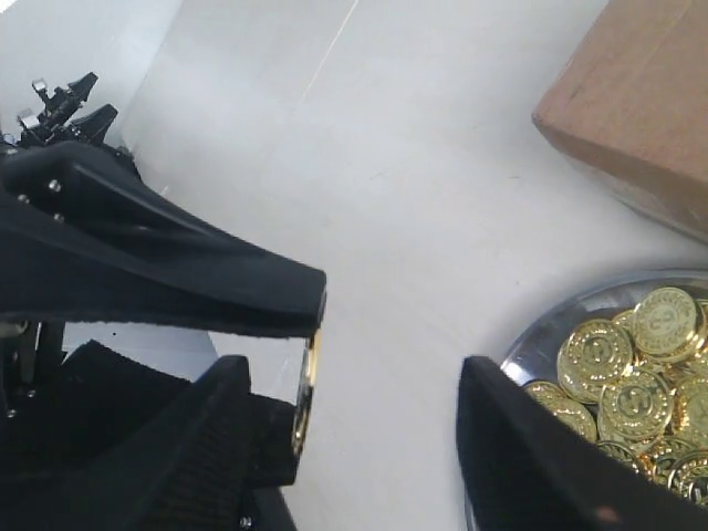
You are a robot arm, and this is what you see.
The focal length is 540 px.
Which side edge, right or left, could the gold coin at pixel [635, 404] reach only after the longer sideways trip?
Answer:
Left.
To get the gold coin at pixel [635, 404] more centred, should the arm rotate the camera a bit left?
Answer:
No.
